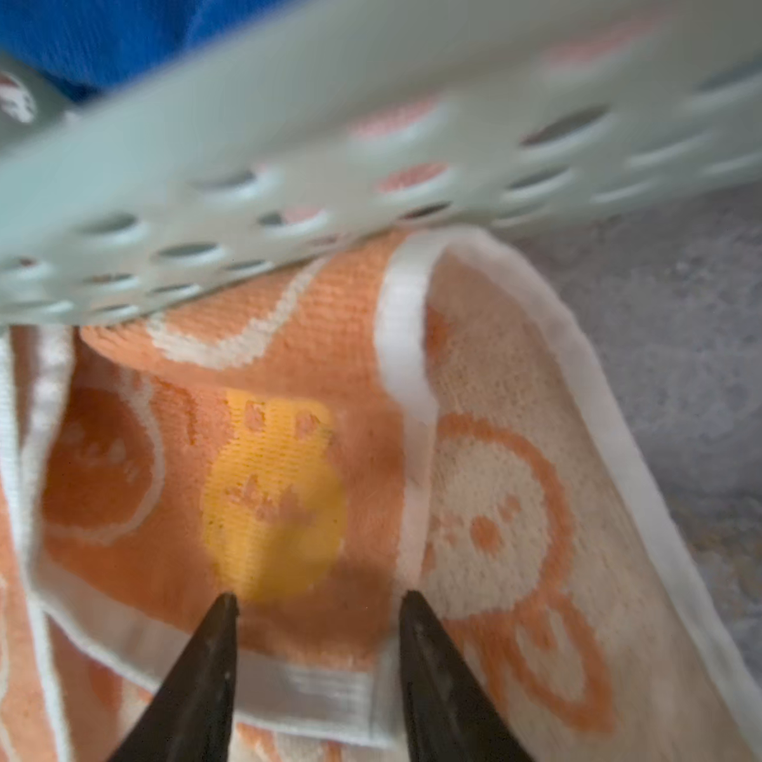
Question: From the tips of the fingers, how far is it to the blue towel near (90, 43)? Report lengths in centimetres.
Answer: 12.5

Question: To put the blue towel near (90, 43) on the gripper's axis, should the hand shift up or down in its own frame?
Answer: up

